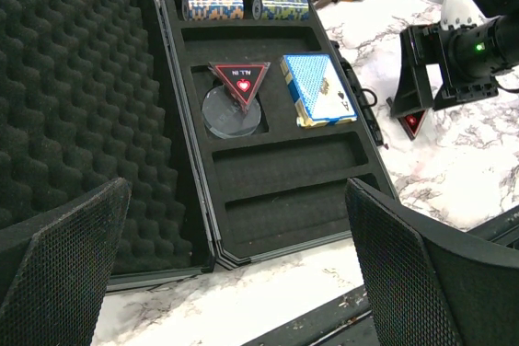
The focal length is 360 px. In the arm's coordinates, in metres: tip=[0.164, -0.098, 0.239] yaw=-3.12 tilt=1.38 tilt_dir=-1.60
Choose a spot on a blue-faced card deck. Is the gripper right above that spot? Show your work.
Blue-faced card deck: at (317, 90)
Going straight down, the gripper lands at: (185, 261)
Offset right in the picture ≈ 0.131 m
Offset up in the picture ≈ 0.192 m
Picture right, in the arm's axes = (cos(yaw), sin(yaw)) = (cos(-3.12), sin(-3.12)) = (-1.000, -0.022)
Picture up, in the arm's axes = (-sin(yaw), cos(yaw)) = (0.022, -1.000)
Move = offset right × picture right + offset up × picture up = 0.131 × (-1.000, -0.022) + 0.192 × (0.022, -1.000) = (-0.127, -0.195) m
Goal = tip + move = (0.164, -0.098) + (-0.127, -0.195) = (0.037, -0.293) m
Length of the move = √((-0.127)² + (-0.195)²) = 0.233 m
Lined up (within 0.02 m)? 0.233 ≥ 0.02, so no
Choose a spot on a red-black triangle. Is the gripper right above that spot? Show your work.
Red-black triangle: at (242, 81)
Going straight down, the gripper lands at: (185, 261)
Offset right in the picture ≈ 0.044 m
Offset up in the picture ≈ 0.191 m
Picture right, in the arm's axes = (cos(yaw), sin(yaw)) = (cos(-3.12), sin(-3.12)) = (-1.000, -0.022)
Picture up, in the arm's axes = (-sin(yaw), cos(yaw)) = (0.022, -1.000)
Move = offset right × picture right + offset up × picture up = 0.044 × (-1.000, -0.022) + 0.191 × (0.022, -1.000) = (-0.040, -0.192) m
Goal = tip + move = (0.164, -0.098) + (-0.040, -0.192) = (0.124, -0.290) m
Length of the move = √((-0.040)² + (-0.192)²) = 0.196 m
Lined up (within 0.02 m)? 0.196 ≥ 0.02, so no
